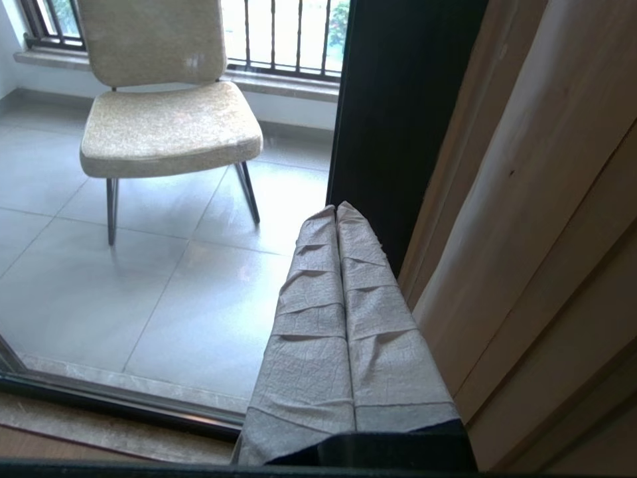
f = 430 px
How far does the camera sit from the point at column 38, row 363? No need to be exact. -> Approximately 49 inches
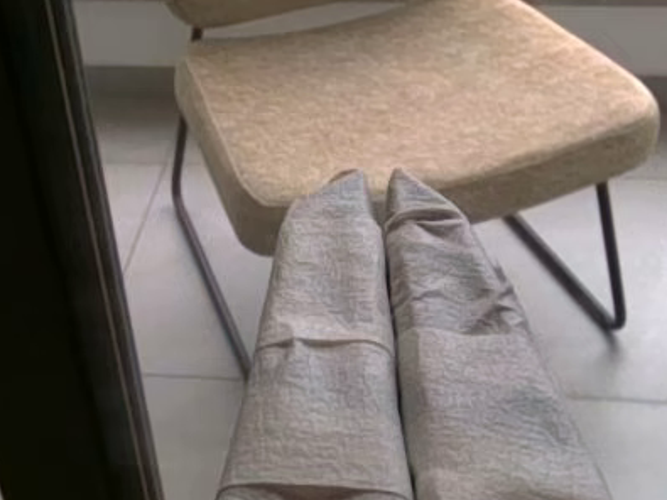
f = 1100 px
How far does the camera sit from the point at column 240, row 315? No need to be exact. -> Approximately 68 inches
